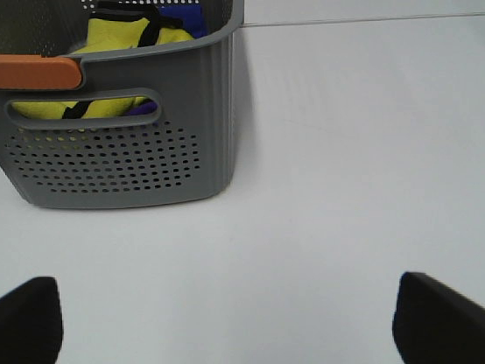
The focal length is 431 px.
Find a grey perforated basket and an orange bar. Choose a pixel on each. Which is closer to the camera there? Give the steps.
Grey perforated basket: pixel (124, 149), depth ≈ 36.6 cm
Orange bar: pixel (14, 72), depth ≈ 29.3 cm
Compare the depths: 29.3 < 36.6
Answer: orange bar
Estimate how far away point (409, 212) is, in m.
0.420
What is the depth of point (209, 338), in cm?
35.2
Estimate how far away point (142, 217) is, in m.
0.432
